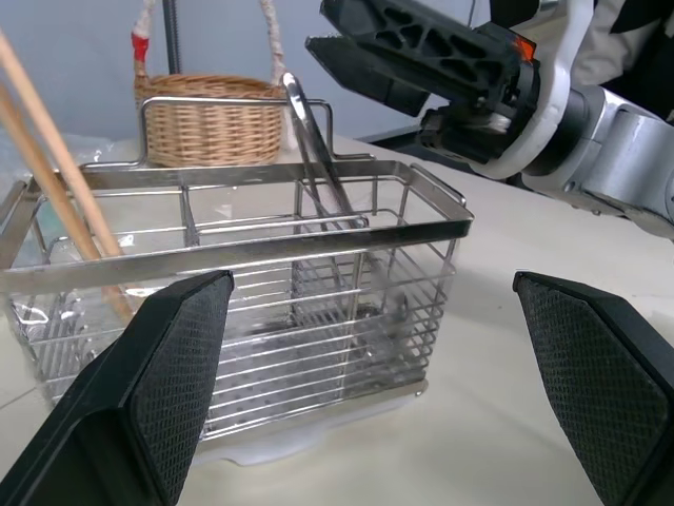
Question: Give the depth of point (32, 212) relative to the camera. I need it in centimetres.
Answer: 16.9 centimetres

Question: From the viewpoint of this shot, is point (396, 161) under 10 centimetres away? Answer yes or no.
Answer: No

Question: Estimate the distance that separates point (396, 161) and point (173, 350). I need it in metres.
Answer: 0.209 metres

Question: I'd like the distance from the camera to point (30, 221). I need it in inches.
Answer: 6.5 inches

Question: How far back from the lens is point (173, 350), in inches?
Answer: 2.7 inches

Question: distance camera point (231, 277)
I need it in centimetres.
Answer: 10.1 centimetres

